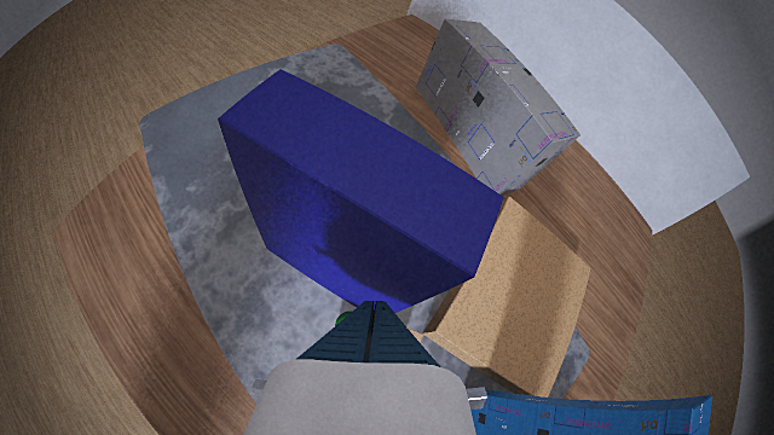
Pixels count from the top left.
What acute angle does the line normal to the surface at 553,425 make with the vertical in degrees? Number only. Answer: 90
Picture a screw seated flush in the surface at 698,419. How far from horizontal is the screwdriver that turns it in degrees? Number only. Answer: 89
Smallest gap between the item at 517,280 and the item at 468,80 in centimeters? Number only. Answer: 1.0
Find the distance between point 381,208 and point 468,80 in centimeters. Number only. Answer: 27.9
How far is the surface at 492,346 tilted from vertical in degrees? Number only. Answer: 90
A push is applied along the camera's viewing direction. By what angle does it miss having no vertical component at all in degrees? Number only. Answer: 62
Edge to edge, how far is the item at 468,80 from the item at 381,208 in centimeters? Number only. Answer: 16.2
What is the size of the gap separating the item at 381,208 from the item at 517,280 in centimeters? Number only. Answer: 4.4
